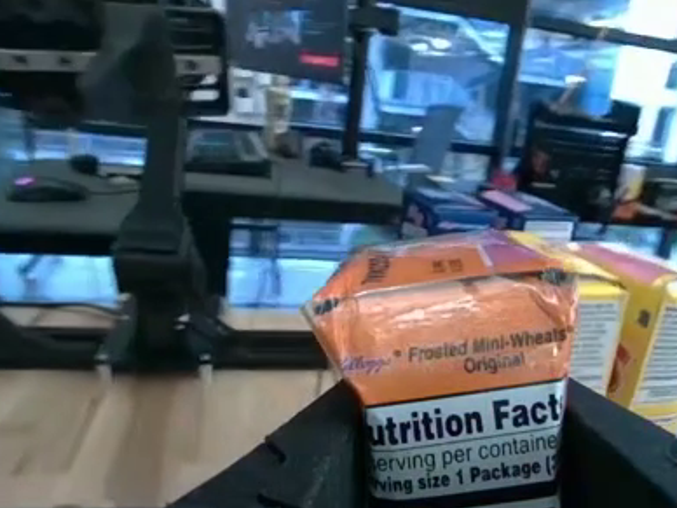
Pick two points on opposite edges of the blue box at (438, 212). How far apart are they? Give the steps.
Real size ≈ 6.4 cm
Endpoints: (403, 212), (494, 212)
Apparent size = 494 − 403 = 91 px
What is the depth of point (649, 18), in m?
3.733
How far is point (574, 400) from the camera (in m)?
0.089
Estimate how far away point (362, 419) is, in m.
0.086
